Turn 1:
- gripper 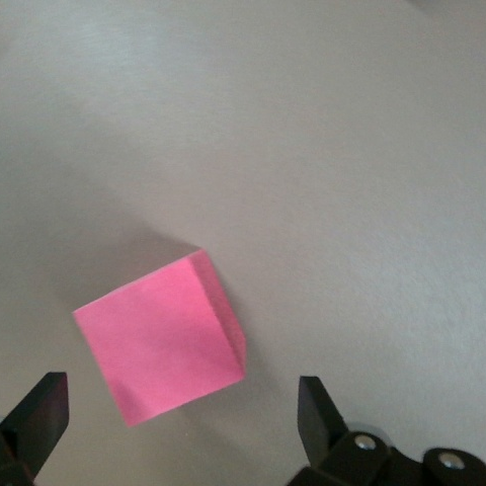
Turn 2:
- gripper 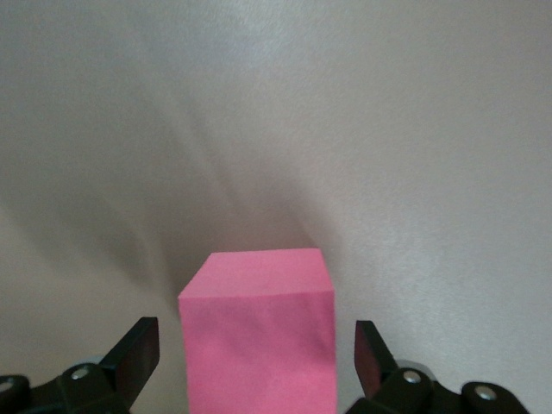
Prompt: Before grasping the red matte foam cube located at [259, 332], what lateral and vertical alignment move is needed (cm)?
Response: 0.3 centimetres right, then 2.0 centimetres up

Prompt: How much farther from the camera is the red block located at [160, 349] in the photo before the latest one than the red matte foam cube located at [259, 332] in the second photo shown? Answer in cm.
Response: 4.8 centimetres

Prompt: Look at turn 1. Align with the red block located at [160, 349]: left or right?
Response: left

